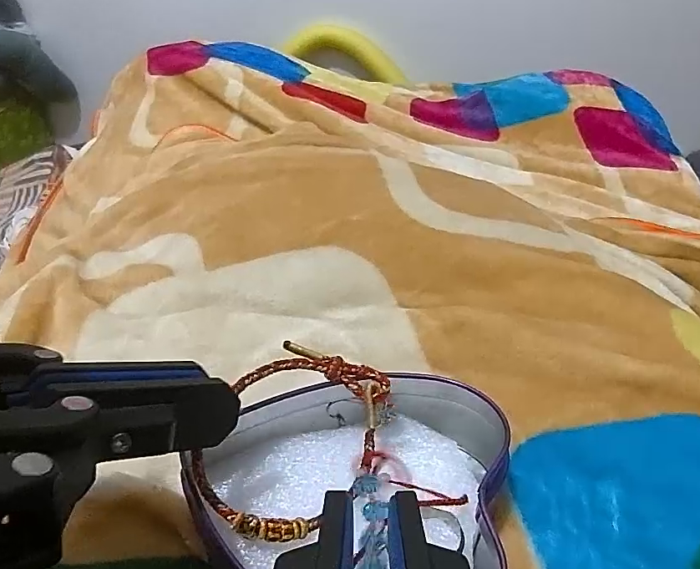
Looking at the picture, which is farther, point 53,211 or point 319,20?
point 319,20

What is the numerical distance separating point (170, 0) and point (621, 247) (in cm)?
143.4

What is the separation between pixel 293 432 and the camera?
0.17m

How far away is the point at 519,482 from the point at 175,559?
0.394 ft

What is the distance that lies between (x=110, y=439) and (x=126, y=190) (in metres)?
0.43

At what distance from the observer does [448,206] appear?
295 millimetres

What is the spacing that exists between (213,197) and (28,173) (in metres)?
0.92

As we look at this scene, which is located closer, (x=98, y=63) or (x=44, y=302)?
(x=44, y=302)

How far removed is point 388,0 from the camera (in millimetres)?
1192

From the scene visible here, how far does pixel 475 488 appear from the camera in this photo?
14.1cm

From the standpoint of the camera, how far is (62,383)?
0.348ft

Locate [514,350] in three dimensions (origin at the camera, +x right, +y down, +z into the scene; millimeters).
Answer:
(69, 26, 209)

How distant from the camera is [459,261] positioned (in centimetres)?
26.2

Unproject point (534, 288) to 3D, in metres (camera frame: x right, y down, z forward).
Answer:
(0.091, 0.000, 0.245)

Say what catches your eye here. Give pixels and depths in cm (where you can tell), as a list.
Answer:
- heart-shaped tin [486,431]: 15.2 cm
- red braided bracelet [277,373]

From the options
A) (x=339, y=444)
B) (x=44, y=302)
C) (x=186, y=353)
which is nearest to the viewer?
(x=339, y=444)

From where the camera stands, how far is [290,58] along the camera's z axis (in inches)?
28.90

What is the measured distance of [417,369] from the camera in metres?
0.21
